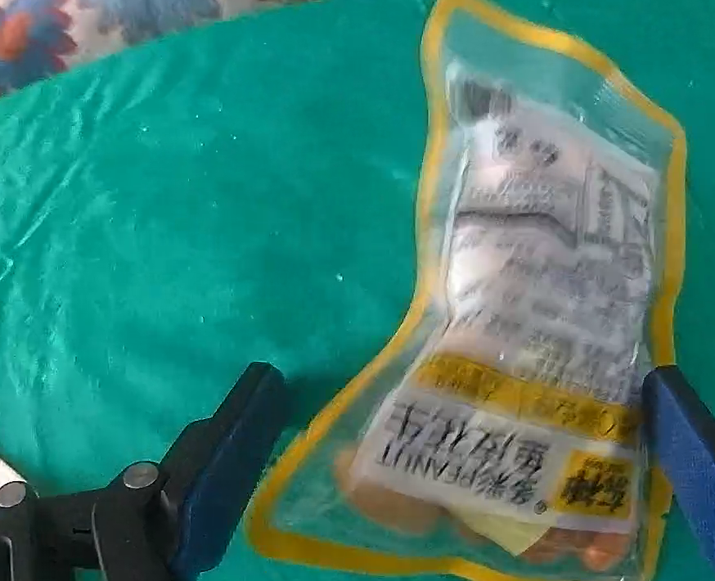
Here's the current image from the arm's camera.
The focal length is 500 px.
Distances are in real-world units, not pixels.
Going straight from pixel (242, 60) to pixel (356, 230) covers 101 mm.
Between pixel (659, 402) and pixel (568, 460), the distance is 24 mm.
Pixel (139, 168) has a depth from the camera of 172 mm.
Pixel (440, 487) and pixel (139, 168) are 149 mm apart.
